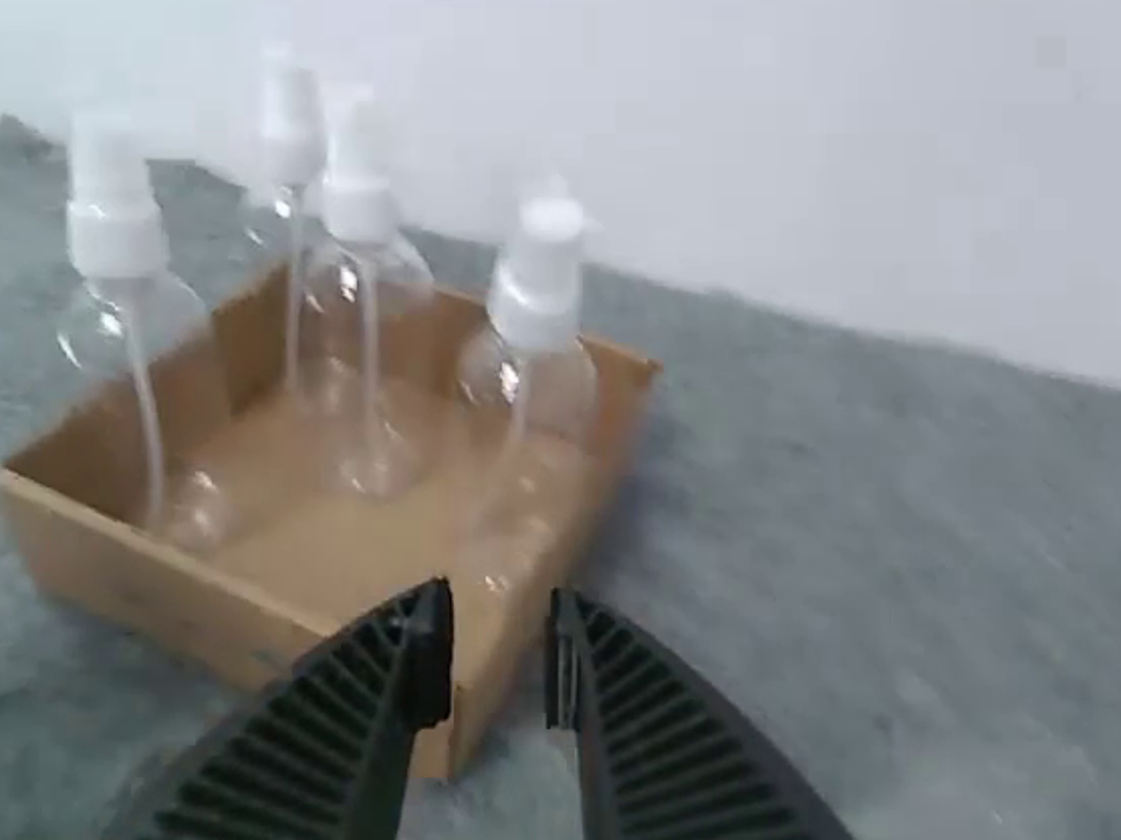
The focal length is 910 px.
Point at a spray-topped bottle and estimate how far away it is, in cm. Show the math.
Pixel: (525, 373)
Opposite edges: (456, 385), (595, 385)
Apparent size = 595 - 456 = 139 px
Physical size ≈ 4.3 cm
Distance = focal length * physical size / apparent size = 910 * 4.3 / 139 = 28.2 cm
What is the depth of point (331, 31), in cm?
45.9
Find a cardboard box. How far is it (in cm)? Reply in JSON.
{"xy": [242, 609], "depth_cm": 25.1}
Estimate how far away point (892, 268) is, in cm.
44.9
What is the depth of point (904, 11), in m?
0.379
